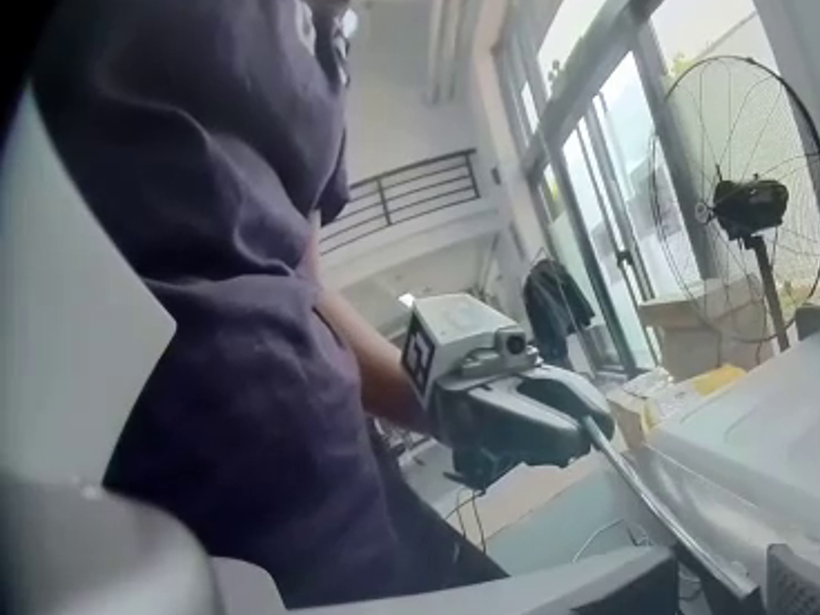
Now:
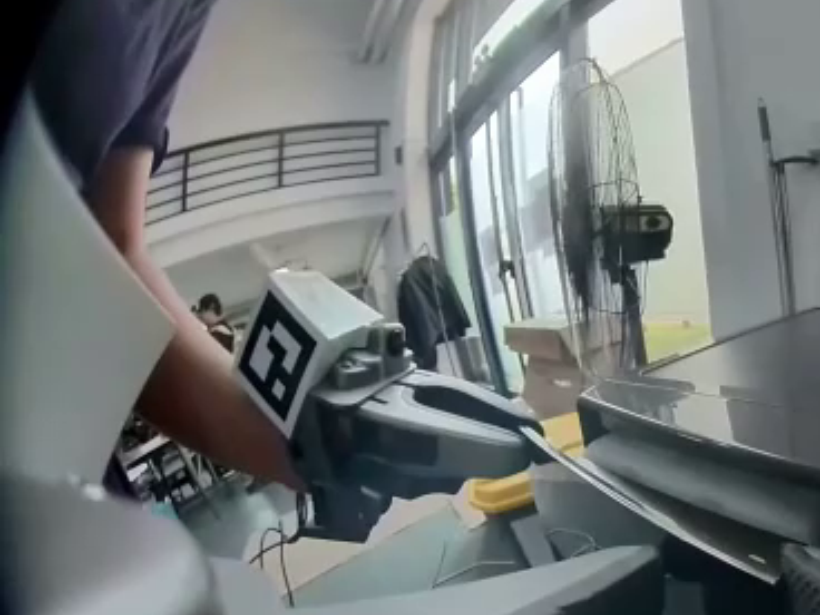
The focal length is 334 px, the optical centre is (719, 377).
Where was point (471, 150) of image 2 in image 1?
[565, 158]
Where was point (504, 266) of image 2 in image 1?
[620, 256]
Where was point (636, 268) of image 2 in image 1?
[761, 235]
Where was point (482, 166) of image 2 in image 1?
[580, 170]
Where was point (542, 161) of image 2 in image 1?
[640, 154]
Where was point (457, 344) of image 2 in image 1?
[583, 333]
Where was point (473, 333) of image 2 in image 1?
[597, 321]
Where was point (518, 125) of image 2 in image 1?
[608, 127]
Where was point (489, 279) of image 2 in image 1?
[606, 270]
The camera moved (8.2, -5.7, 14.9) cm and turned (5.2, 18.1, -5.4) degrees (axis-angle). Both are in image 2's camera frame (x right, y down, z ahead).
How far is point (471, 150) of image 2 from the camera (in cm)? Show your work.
Same point in image 1: (565, 158)
Lens distortion: too large to triangulate
Depth by eye ≈ 215.3 cm
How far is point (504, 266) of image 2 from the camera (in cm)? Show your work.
Same point in image 1: (620, 256)
Lens distortion: too large to triangulate
Depth by eye ≈ 213.8 cm
